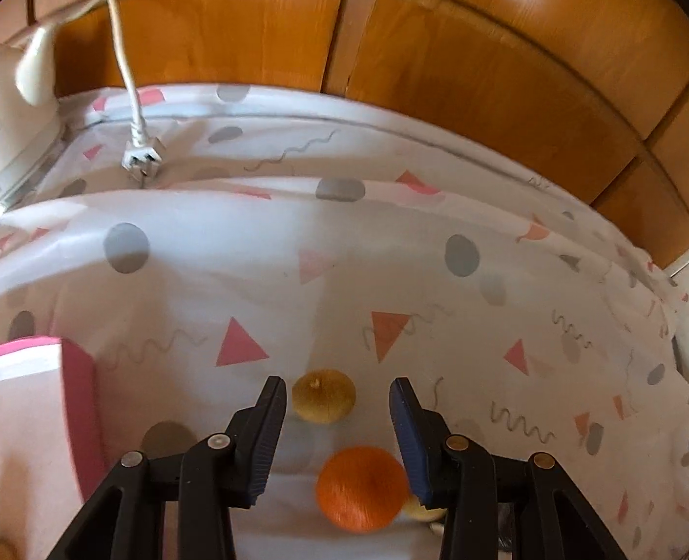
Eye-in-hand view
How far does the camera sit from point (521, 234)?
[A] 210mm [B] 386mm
[A]
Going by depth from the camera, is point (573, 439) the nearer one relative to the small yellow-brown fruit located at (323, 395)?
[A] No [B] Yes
[A]
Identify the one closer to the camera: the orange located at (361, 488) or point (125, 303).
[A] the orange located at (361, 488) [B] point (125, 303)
[A]
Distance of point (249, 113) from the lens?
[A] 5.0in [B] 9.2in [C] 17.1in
[B]
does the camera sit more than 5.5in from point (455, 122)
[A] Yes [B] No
[A]
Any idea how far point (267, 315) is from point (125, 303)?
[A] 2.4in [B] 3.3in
[B]
